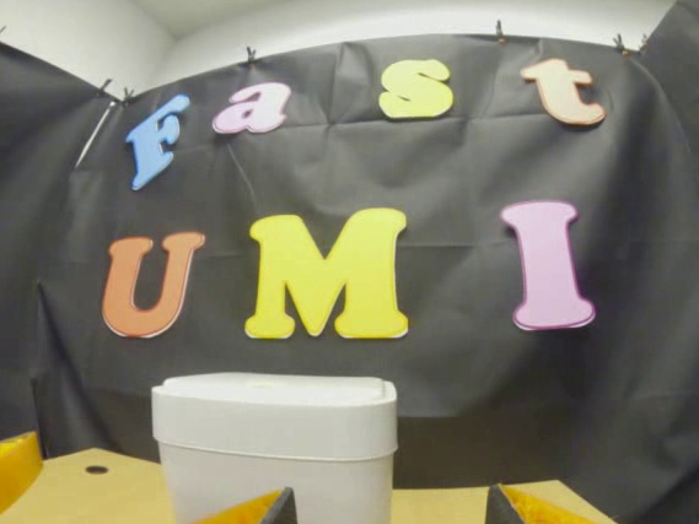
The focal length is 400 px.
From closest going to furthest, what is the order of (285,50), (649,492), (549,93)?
(649,492), (549,93), (285,50)

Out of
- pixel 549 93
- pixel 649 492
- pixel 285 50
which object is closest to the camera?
pixel 649 492

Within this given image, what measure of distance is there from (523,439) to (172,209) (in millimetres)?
1039

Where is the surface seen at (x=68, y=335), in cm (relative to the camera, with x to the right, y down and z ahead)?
(-82.0, 19.0, 89.8)

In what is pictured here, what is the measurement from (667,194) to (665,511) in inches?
31.46

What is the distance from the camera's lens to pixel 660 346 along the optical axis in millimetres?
577

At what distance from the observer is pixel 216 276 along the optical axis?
87.1 centimetres

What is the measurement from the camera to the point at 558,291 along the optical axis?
66.3cm

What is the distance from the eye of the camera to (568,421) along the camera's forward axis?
610 mm

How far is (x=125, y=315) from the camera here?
89.0 cm

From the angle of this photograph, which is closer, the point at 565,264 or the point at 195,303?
the point at 565,264

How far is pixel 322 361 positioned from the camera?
0.76 meters

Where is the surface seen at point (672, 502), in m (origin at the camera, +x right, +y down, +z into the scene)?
(0.674, 0.545, 0.454)

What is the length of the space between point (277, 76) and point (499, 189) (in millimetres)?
786

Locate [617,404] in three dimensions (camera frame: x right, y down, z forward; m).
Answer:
(0.517, 0.296, 0.583)

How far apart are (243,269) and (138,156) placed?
66.1 centimetres

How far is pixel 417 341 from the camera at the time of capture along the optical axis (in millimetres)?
724

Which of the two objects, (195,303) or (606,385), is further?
(195,303)

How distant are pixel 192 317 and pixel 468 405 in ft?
2.09

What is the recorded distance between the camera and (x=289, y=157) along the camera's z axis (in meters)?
0.94

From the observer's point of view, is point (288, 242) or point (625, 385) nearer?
point (625, 385)

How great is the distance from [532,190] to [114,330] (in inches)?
41.93

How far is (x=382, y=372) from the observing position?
723 millimetres
